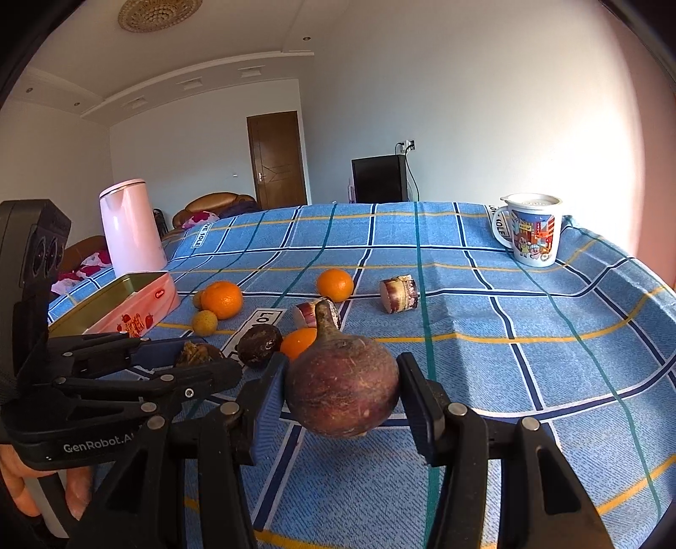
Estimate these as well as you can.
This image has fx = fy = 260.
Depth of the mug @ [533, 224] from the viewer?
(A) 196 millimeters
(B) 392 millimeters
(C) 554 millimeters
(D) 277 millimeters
D
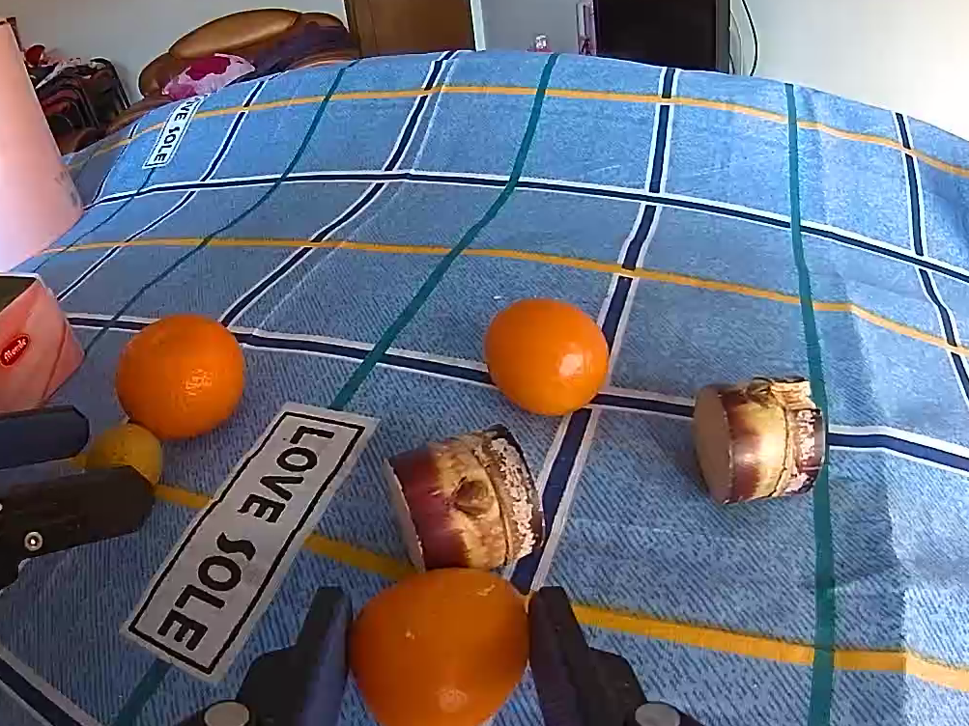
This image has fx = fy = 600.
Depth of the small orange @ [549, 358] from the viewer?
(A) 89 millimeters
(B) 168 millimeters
B
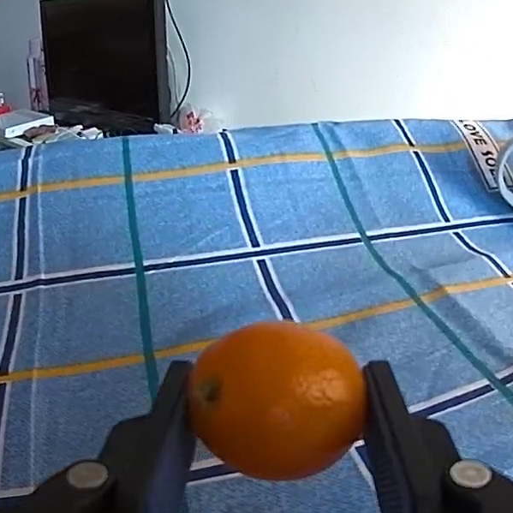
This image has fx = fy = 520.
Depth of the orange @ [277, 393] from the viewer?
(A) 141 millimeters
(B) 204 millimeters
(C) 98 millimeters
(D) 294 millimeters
C
